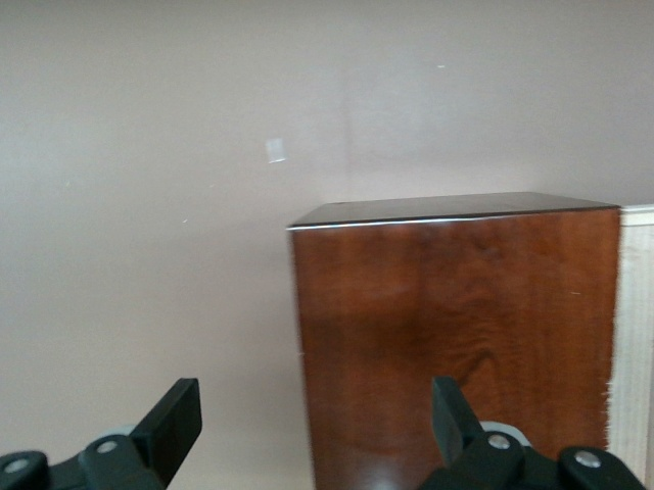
I wonder if the surface at <143, 458> is further away from the camera than the surface at <584, 385>. Return a boolean. False
Does the surface at <42, 414> lie farther from the camera than the surface at <447, 75>? Return a boolean. True
The surface at <181, 217> — depth, in centimeters? 56
Estimate depth: the surface at <131, 206>. Give it in centimeters. 56
